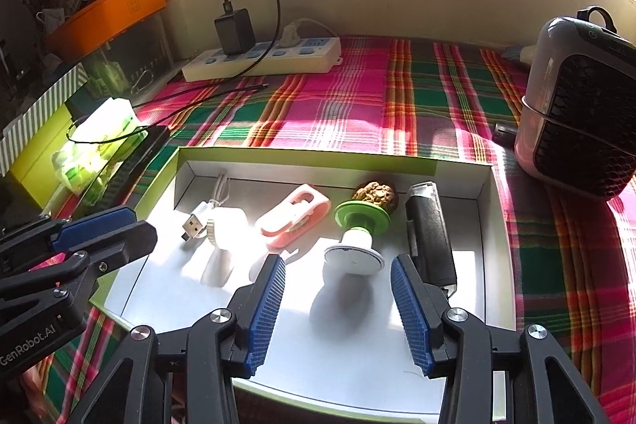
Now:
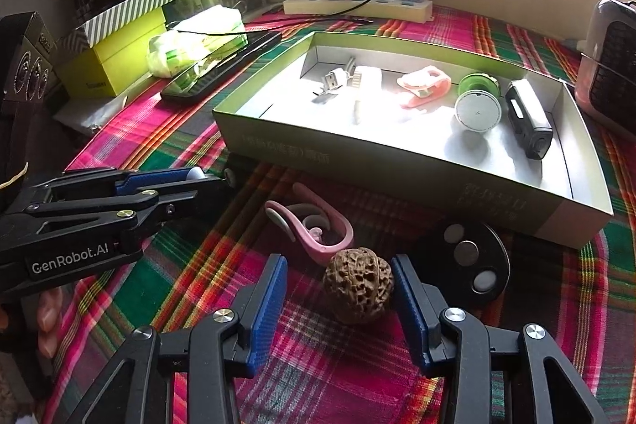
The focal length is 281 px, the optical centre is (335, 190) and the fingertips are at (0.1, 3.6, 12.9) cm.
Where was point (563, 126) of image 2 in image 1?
[486, 233]
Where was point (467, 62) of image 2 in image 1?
[355, 164]
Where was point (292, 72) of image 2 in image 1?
[165, 204]
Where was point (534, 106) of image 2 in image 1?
[435, 238]
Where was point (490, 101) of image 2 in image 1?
[365, 255]
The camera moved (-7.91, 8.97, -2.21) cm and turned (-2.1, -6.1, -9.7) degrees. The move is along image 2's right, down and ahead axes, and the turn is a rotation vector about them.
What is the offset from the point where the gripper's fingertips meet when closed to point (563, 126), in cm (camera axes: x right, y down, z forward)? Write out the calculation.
In image 1: (486, 233)
Lens distortion: too large to triangulate
Estimated depth ≈ 16.8 cm
Right of the camera ≈ 18.5 cm
Down from the camera ≈ -5.3 cm
Offset = (right, down, depth) - fingertips = (18.5, -5.3, 16.8) - (0.1, 3.6, 12.9) = (18.4, -8.9, 3.9) cm
Is that point where the fingertips would close? no
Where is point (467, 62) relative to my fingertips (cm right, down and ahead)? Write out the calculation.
In image 1: (355, 164)
Lens distortion: too large to triangulate
Estimated depth ≈ 20.4 cm
Right of the camera ≈ 11.3 cm
Down from the camera ≈ -11.0 cm
Offset = (right, down, depth) - fingertips = (11.3, -11.0, 20.4) - (0.1, 3.6, 12.9) = (11.2, -14.6, 7.5) cm
Is that point where the fingertips would close? no
